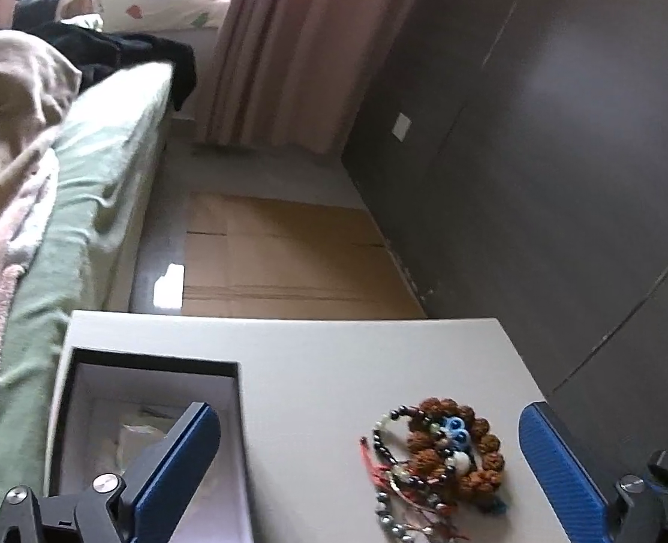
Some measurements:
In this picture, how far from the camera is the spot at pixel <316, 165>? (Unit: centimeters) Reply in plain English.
The spot at pixel <316, 165> is at a depth of 160.7 centimeters.
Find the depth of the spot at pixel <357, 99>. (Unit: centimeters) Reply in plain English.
From the lens, the spot at pixel <357, 99> is about 147.9 centimeters away.
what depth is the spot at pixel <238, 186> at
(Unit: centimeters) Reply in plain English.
The spot at pixel <238, 186> sits 128.9 centimeters from the camera.
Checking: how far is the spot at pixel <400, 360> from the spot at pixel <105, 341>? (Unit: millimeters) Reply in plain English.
As the crow flies, the spot at pixel <400, 360> to the spot at pixel <105, 341> is 245 millimeters.
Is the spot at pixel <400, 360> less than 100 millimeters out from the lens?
no
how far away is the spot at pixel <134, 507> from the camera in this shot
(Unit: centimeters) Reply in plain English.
From where the picture was taken, the spot at pixel <134, 507> is about 5.9 centimeters away.
